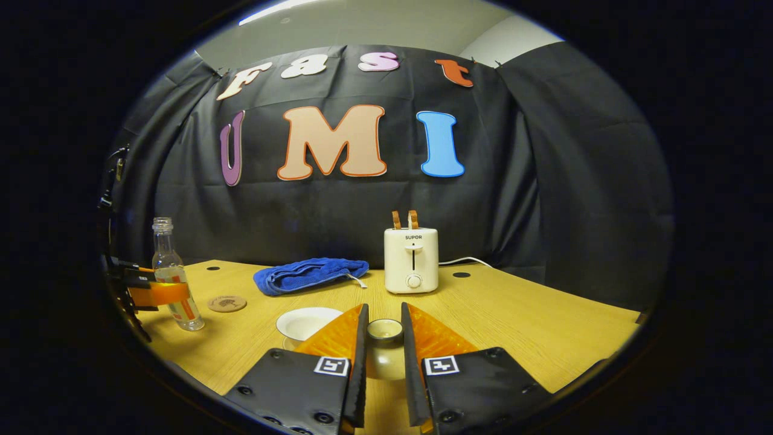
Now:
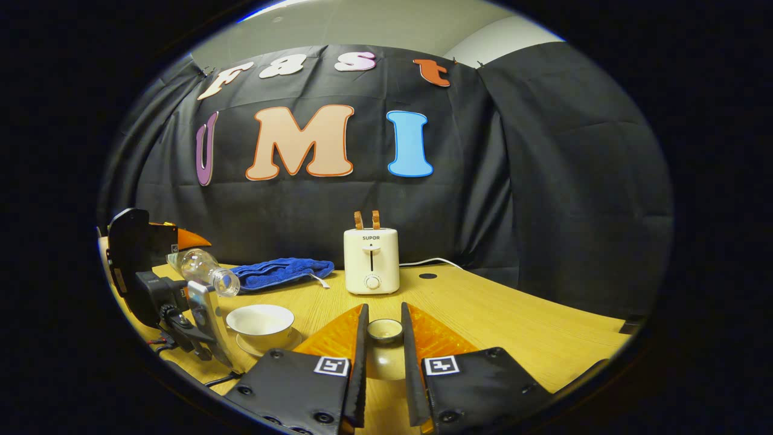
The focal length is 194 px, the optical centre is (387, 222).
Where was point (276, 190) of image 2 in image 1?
[309, 190]
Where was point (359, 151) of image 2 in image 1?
[392, 152]
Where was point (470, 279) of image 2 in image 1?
[501, 278]
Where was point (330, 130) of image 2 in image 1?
[361, 130]
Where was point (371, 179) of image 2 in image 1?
[405, 179]
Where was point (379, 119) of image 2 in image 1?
[409, 119]
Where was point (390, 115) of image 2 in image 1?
[420, 115]
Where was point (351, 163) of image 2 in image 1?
[385, 163]
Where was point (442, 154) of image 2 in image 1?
[472, 154]
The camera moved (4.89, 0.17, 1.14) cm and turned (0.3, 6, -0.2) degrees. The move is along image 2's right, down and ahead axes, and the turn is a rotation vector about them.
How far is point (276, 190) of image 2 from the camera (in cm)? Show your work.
In image 1: (309, 190)
Lens distortion: too large to triangulate
Depth by eye ≈ 58.3 cm
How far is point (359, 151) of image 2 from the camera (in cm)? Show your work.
In image 1: (392, 152)
Lens distortion: too large to triangulate
Depth by eye ≈ 63.5 cm
